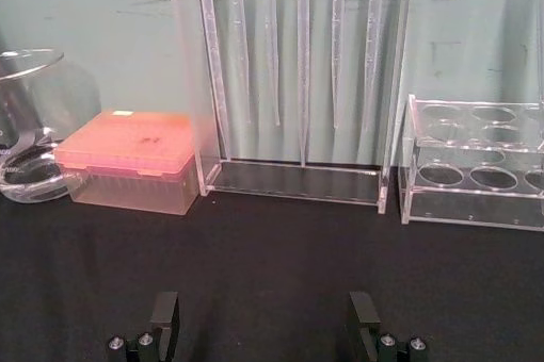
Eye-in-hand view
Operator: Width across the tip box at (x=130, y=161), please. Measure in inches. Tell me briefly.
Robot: The width of the tip box at (x=130, y=161) is 4.6 in.
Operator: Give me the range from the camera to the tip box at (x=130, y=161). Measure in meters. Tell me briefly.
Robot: The estimated depth of the tip box at (x=130, y=161) from the camera is 0.334 m.
